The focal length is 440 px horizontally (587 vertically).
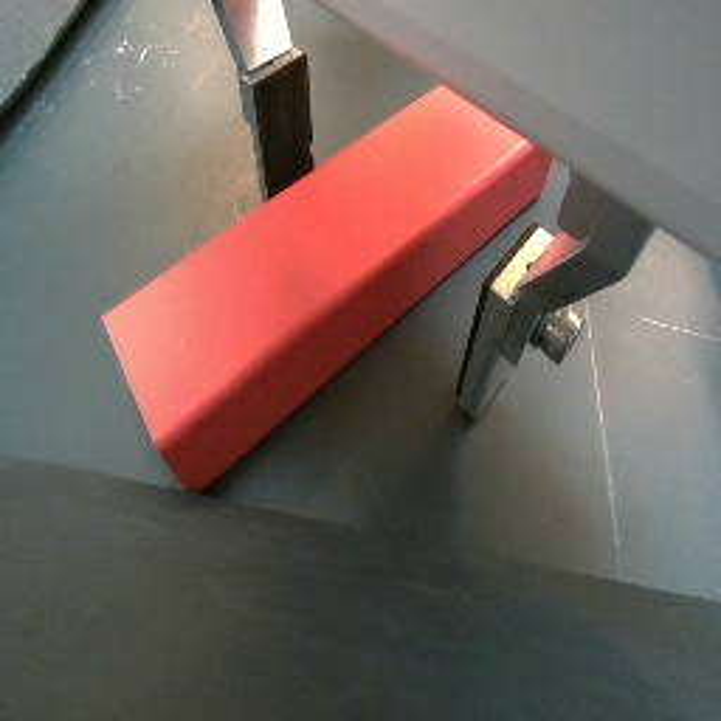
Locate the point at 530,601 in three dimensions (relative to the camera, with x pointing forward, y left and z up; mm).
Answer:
(91, -37, -38)

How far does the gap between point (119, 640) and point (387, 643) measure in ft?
0.138

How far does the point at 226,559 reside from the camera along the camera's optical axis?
90 mm

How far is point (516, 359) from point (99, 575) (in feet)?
0.314

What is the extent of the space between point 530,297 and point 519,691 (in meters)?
0.058

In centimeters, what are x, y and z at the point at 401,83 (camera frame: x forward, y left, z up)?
(20.6, -2.3, 9.8)

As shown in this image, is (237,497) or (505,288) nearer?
(505,288)

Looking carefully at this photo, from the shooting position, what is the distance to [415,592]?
0.289 feet

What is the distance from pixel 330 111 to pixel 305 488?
13.6 centimetres

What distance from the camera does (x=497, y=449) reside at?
12.5 centimetres

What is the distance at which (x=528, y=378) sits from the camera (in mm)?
134

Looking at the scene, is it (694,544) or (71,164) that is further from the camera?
(71,164)

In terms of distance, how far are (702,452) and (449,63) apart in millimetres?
113

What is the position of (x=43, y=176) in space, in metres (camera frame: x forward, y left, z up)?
(0.189, 0.134, 0.060)

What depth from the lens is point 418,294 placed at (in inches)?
5.64

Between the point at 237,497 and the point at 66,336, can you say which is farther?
the point at 66,336

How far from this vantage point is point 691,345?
5.39 inches

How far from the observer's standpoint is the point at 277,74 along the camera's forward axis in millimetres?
139

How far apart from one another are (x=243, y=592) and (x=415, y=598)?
0.109 feet

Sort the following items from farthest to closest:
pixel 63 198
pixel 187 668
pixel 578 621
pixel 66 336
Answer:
pixel 63 198 > pixel 66 336 > pixel 578 621 > pixel 187 668

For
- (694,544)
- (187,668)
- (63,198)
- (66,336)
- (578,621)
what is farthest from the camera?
(63,198)

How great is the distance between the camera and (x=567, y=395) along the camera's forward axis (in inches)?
5.16

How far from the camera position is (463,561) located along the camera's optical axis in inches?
4.30
